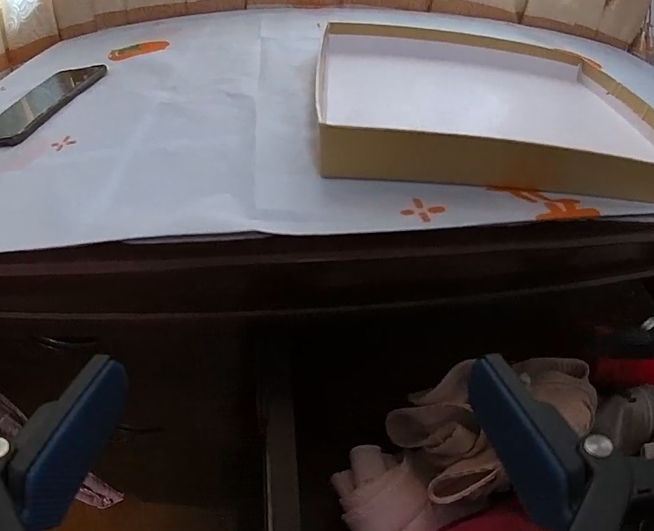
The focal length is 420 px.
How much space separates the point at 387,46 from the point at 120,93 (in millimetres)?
247

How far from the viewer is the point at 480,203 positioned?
17.9cm

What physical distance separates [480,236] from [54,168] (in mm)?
232

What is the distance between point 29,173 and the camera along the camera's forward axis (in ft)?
0.648

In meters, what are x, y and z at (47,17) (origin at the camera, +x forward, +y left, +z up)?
(0.461, 0.446, 0.395)

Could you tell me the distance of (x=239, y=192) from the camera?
18.0cm

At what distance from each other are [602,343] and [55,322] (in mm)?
287

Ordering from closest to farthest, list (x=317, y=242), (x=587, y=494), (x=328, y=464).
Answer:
(x=587, y=494) → (x=317, y=242) → (x=328, y=464)

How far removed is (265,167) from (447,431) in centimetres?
15.4

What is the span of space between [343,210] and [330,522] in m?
0.154

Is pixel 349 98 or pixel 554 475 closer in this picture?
pixel 554 475

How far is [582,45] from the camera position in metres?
0.535

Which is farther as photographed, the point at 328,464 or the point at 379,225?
the point at 328,464

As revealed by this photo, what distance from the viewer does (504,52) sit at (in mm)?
352

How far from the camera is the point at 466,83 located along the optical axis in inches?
12.03

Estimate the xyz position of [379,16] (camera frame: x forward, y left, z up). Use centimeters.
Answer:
(50.9, -8.1, 35.2)

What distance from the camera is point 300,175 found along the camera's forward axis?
7.56 inches

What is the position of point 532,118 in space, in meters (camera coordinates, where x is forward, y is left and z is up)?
(0.264, -0.154, 0.105)

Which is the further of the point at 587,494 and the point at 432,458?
the point at 432,458

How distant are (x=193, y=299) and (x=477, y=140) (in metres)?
0.148

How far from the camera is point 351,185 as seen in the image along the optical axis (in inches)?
7.36

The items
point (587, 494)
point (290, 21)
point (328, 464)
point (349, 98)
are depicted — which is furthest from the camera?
point (290, 21)

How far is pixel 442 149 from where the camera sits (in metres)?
0.181
